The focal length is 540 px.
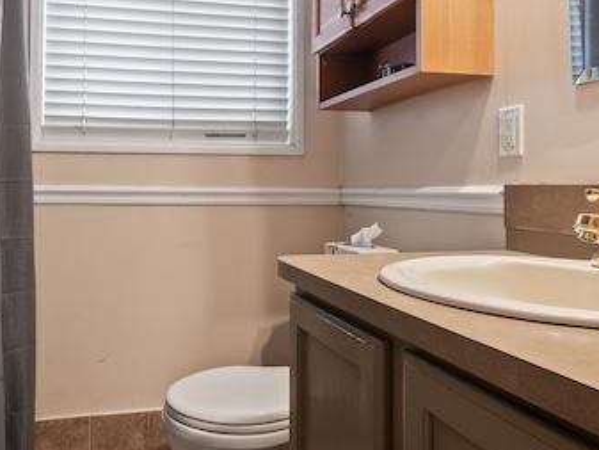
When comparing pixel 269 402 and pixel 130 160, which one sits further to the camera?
pixel 130 160

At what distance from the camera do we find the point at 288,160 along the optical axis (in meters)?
2.15

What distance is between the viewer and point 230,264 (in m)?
2.05

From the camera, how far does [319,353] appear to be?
936 millimetres

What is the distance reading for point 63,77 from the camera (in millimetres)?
1869

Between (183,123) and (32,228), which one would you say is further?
(183,123)

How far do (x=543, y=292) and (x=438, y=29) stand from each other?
0.68m

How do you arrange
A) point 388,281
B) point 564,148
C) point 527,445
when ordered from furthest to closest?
point 564,148 > point 388,281 > point 527,445

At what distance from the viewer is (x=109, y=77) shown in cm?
192

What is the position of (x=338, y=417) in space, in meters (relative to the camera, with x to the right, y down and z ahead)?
(0.06, 0.30, 0.86)

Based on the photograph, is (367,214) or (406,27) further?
(367,214)

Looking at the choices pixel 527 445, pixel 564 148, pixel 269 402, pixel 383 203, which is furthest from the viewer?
pixel 383 203

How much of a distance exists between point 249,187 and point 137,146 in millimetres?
455

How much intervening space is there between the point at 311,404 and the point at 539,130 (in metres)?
0.78

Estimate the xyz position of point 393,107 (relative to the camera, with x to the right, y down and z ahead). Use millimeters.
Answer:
(307, -394, 1811)

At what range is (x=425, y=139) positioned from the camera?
1.65m

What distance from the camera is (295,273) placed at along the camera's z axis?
101cm

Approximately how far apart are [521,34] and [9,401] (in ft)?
5.88

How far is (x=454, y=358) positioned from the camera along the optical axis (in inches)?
22.4

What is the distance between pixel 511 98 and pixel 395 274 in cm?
69

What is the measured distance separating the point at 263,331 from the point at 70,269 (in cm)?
77

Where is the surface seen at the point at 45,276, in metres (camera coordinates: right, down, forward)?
(-0.91, 0.18, 1.84)

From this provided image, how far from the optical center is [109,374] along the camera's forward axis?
1.91 meters
